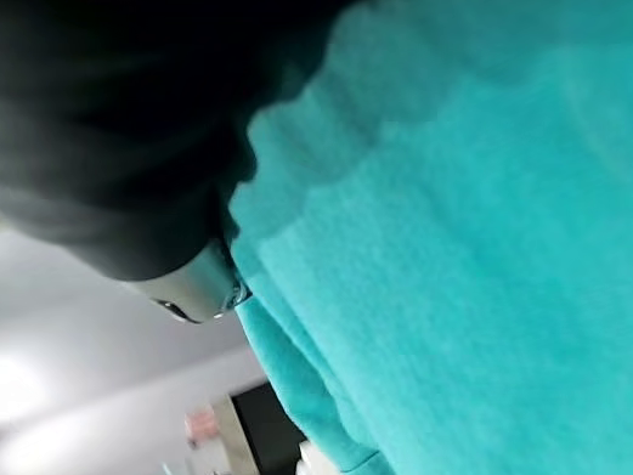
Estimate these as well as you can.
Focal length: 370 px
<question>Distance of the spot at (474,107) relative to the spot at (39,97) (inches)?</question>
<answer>3.5 inches</answer>
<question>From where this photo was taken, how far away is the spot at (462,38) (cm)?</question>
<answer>8.1 centimetres</answer>
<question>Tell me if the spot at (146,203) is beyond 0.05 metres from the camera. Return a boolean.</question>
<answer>true</answer>
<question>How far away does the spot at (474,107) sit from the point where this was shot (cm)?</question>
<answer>9.2 centimetres</answer>
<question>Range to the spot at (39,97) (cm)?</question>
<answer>6.1 centimetres</answer>
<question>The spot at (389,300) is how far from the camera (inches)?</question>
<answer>3.5 inches</answer>
